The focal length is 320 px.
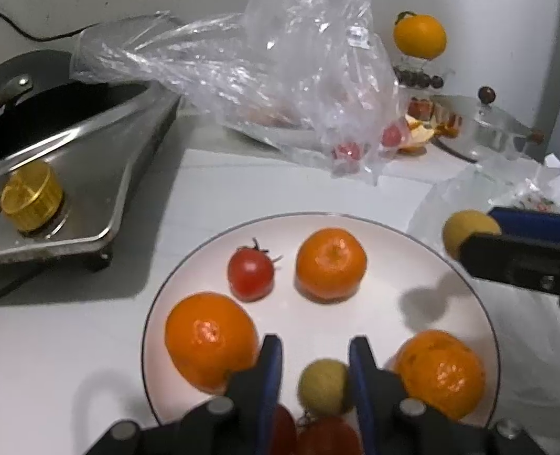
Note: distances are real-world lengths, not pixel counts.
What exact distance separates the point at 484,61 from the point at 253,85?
638 mm

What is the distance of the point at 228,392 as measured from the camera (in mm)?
85

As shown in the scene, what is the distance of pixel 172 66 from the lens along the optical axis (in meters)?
0.319

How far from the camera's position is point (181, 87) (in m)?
0.321

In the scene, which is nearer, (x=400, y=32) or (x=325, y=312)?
(x=325, y=312)

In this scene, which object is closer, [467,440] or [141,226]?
[467,440]

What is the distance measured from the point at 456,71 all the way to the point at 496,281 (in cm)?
72.6

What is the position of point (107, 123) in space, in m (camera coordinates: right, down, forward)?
(-0.151, -0.094, 0.241)

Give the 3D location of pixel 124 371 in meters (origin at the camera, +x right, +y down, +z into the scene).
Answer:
(-0.090, 0.077, 0.152)

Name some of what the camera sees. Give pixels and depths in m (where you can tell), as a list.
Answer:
- white plate (383, 253): 0.199 m
- clear plastic bag (294, 59)
- wok (37, 148)
- small yellow-green fruit (324, 387): 0.111 m

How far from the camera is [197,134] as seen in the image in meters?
0.438

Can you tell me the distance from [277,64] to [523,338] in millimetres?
314

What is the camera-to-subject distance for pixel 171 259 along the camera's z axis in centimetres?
22.7

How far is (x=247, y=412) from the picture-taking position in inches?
2.94

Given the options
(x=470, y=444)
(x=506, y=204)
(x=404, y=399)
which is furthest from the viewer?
(x=506, y=204)

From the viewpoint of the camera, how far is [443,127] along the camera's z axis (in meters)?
0.405

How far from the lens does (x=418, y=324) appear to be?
0.169 meters

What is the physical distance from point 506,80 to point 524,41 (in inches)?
5.51
